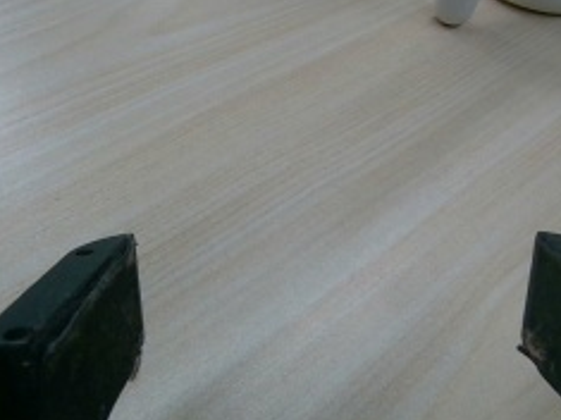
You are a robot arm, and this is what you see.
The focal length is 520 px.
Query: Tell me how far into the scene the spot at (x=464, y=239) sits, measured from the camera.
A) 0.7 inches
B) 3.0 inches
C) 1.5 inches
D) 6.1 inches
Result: D) 6.1 inches
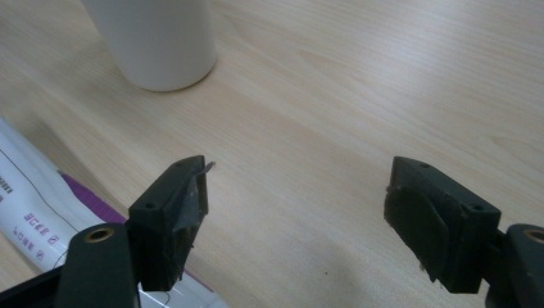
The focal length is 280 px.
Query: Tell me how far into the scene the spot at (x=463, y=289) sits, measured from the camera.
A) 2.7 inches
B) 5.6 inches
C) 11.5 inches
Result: A) 2.7 inches
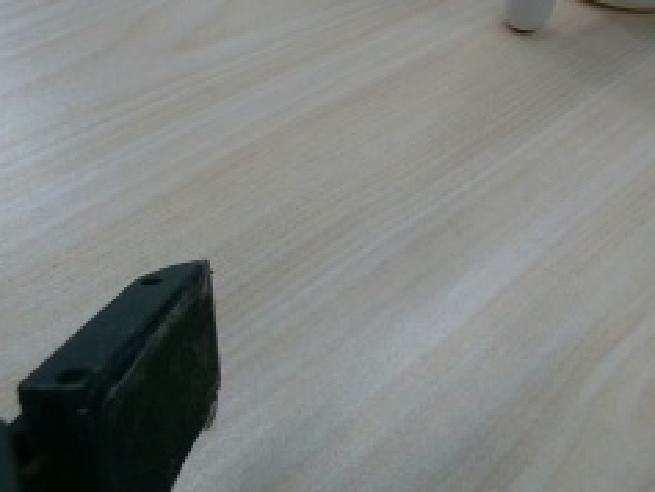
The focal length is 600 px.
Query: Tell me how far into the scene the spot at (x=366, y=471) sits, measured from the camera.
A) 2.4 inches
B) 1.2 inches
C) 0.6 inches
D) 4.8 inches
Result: D) 4.8 inches
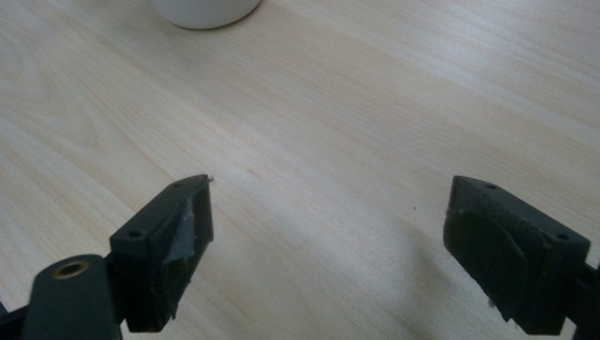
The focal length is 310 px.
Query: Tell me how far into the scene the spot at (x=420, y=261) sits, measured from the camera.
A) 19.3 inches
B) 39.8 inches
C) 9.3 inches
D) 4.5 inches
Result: D) 4.5 inches
